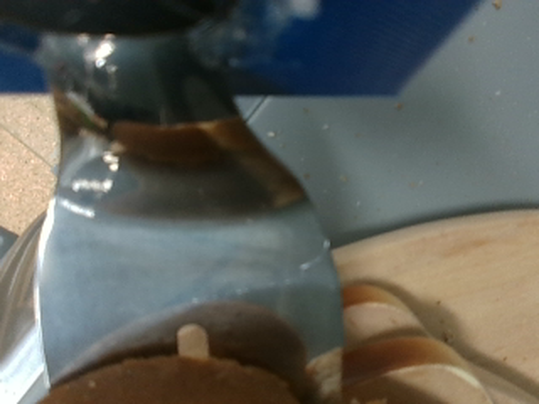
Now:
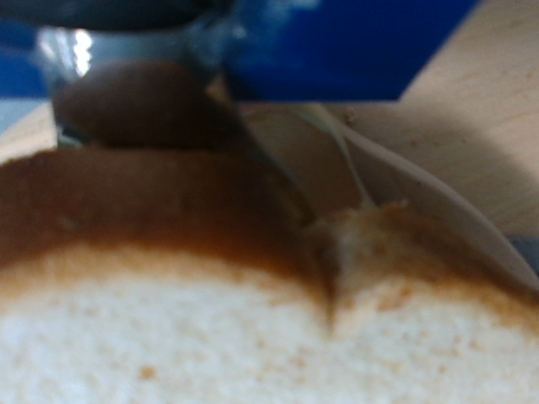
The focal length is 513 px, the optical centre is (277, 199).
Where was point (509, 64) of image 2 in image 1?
out of view
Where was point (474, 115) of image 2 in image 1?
out of view
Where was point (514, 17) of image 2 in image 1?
out of view
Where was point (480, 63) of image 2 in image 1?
out of view
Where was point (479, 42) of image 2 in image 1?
out of view
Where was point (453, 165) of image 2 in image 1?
out of view
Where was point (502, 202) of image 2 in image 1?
out of view
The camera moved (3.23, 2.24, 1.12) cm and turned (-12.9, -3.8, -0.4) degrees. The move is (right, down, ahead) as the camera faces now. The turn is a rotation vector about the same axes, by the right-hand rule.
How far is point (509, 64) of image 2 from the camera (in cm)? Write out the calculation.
In image 1: out of view, so can't triangulate
Estimated depth ≈ 10.8 cm
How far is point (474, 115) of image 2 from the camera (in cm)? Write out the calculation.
In image 1: out of view, so can't triangulate
Estimated depth ≈ 11.1 cm
